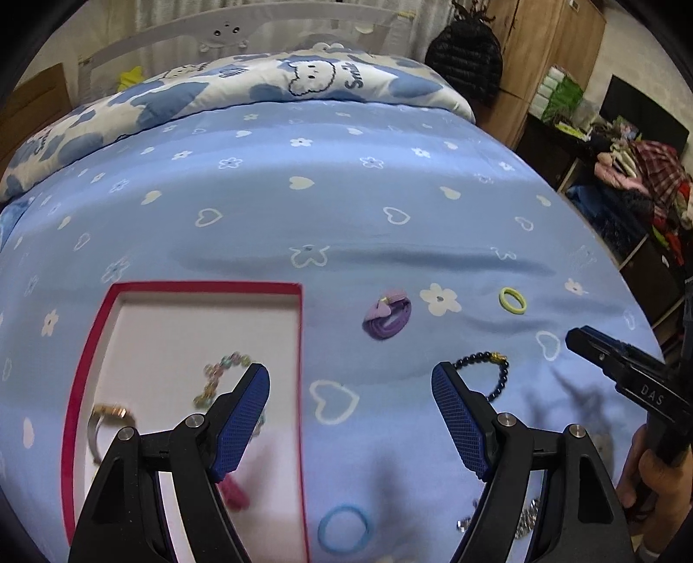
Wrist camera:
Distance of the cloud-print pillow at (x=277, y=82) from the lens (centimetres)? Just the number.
60.4

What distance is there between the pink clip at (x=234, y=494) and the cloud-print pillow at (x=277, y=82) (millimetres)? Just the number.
936

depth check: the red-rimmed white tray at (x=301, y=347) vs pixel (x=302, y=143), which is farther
pixel (x=302, y=143)

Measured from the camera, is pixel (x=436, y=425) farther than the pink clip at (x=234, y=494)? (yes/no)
yes

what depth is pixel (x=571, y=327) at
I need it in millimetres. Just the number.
256

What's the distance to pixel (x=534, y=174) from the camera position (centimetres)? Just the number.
53.4

